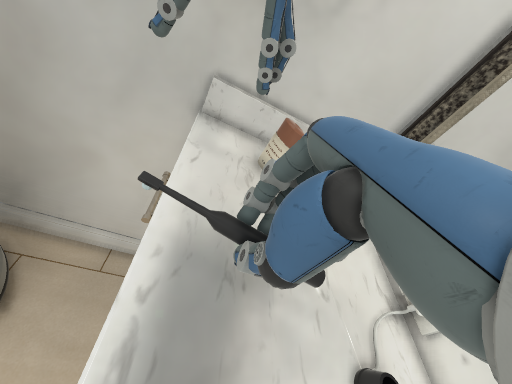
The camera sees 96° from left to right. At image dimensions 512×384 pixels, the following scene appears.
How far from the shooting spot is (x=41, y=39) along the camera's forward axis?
0.530m

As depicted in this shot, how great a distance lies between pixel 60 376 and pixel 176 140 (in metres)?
0.905

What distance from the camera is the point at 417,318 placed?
441 millimetres

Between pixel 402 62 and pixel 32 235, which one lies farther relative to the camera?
pixel 32 235

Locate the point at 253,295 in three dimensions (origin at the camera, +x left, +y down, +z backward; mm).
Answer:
(4, 157, -347)

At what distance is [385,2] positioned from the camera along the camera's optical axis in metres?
0.475

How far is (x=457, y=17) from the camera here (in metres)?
0.490

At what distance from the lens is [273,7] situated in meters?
0.315

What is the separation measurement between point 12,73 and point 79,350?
3.049ft

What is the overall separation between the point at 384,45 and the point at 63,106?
84.8 cm

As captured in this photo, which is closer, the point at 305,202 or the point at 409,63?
the point at 305,202

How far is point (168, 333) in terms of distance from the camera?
0.267 m

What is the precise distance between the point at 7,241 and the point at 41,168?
441mm

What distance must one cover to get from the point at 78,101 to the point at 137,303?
2.061ft

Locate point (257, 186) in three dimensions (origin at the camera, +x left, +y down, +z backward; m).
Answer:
(-0.002, -0.006, -0.255)

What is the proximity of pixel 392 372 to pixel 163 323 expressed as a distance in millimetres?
375

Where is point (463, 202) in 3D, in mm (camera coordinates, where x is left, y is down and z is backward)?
(-61, 3, -68)

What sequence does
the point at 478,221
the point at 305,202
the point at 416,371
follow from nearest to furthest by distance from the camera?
the point at 478,221, the point at 305,202, the point at 416,371

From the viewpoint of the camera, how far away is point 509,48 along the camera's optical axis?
0.458 m

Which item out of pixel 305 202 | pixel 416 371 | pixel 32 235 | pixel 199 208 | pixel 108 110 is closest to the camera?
pixel 305 202

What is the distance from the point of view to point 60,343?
838 mm

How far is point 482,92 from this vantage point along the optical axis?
0.488 meters

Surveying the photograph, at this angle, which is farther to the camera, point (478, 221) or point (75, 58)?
point (75, 58)
